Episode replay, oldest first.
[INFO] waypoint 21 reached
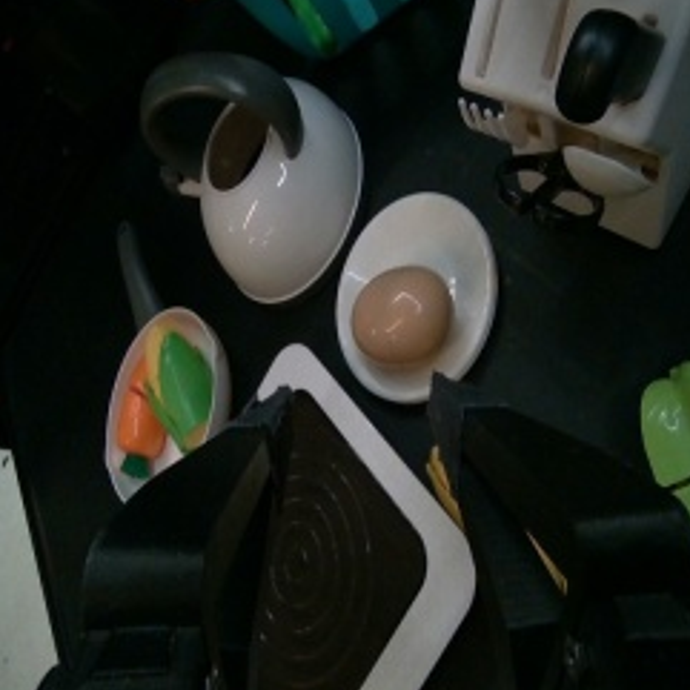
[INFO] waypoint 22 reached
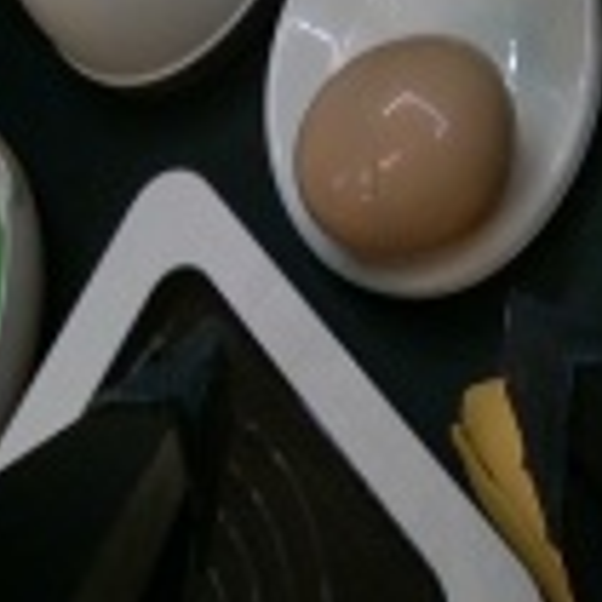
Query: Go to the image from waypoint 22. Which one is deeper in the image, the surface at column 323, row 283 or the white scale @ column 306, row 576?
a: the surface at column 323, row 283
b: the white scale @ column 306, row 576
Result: a
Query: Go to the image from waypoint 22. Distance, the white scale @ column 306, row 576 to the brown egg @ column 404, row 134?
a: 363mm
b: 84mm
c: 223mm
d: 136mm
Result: b
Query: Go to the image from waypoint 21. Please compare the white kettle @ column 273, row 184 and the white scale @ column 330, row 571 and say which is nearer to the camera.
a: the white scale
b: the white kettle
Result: a
